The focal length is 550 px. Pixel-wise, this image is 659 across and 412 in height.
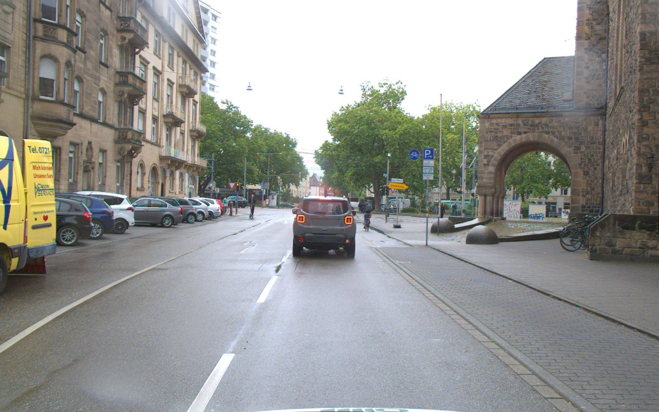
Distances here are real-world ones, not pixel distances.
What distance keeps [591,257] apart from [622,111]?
850 cm

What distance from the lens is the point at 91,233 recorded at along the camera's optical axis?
56.4 ft

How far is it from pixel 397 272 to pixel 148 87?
1485 inches

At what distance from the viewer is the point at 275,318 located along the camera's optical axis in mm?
7167

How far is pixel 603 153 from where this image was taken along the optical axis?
3161 centimetres

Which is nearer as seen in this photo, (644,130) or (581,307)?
(581,307)

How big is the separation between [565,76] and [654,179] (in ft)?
64.7

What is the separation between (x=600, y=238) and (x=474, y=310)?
915 centimetres

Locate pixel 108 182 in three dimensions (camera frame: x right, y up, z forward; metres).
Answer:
(-14.99, 1.26, 36.68)

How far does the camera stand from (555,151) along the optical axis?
38334 millimetres

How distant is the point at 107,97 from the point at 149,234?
1638cm

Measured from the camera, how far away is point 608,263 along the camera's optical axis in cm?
1401

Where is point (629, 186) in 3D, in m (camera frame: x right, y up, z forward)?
(9.41, 0.50, 17.70)

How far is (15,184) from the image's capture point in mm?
9054

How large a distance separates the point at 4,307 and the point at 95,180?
2879 centimetres

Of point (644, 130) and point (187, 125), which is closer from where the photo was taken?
point (644, 130)

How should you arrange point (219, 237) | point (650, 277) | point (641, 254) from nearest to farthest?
1. point (650, 277)
2. point (641, 254)
3. point (219, 237)

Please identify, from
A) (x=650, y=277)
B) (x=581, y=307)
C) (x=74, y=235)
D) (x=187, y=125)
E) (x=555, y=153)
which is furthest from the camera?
(x=187, y=125)

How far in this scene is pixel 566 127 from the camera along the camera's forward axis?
32527 millimetres

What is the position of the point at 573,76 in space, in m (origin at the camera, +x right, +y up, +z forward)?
(14.80, 7.49, 34.39)

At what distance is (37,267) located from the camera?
36.0ft

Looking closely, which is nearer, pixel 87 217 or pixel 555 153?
pixel 87 217

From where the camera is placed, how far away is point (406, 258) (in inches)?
617
